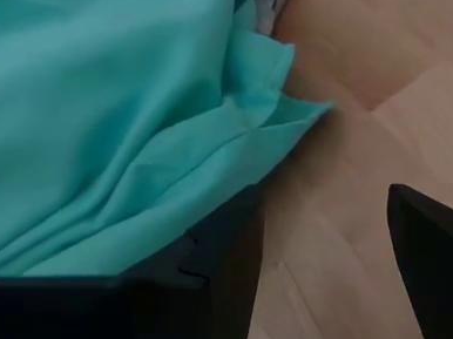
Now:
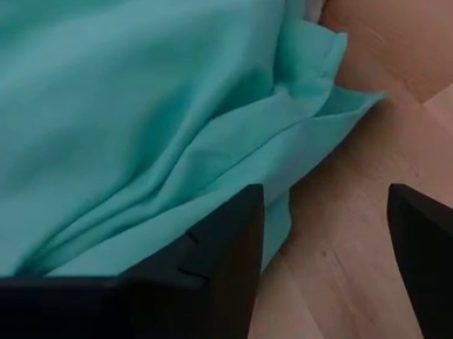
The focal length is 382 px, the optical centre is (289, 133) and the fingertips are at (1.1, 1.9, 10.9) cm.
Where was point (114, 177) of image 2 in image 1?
[56, 193]
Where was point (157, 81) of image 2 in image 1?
[102, 93]
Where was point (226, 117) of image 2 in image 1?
[173, 129]
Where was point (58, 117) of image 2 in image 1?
out of view
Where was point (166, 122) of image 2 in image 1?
[110, 135]
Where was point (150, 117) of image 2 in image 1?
[94, 131]
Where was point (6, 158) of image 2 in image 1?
out of view
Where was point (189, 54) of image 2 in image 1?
[135, 66]
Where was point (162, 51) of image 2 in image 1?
[107, 62]
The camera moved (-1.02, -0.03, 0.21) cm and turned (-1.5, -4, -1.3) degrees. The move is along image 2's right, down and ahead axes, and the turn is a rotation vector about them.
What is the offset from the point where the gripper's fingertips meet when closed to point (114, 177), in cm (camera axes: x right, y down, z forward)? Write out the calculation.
Same point in image 1: (56, 193)
Lens distortion: small
With the camera's turn undone = (56, 193) rotated by (1.5, 4, 1.3) degrees = (91, 176)
Disparity in x = 91 - 114 = -23 px
Pixels from centre = 91 - 289 = -198 px
Depth = (focal length * move right - pixels from centre * move ahead) / disparity = (382 * (-1.02) - (-198) * 0.21) / (-23) = (-389.64 - (-41.58)) / (-23) = -348.06 / (-23) = 15.1 cm
Right of the camera = (x - centre x) * depth / focal length = (114 - 289) * 15.1 / 382 = -6.9 cm
Down from the camera = (y - centre y) * depth / focal length = (177 - 133) * 15.1 / 382 = 1.7 cm
From the fingertips = (right, down, depth) - fingertips = (-6.9, 1.7, 15.1) - (1.1, 1.9, 10.9) = (-8.0, -0.2, 4.2) cm
Between the fingers? no
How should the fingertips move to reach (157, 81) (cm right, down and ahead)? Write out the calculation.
Same point in image 1: (102, 93)
Lens distortion: small, but the parallax is too slight for a reliable depth
Depth ~ 14.7 cm
Right of the camera = (x - centre x) * depth / focal length = (157 - 289) * 14.7 / 382 = -5.1 cm
Down from the camera = (y - centre y) * depth / focal length = (81 - 133) * 14.7 / 382 = -2.0 cm
From the fingertips = (right, down, depth) - fingertips = (-5.1, -2.0, 14.7) - (1.1, 1.9, 10.9) = (-6.2, -3.9, 3.8) cm
Between the fingers? no
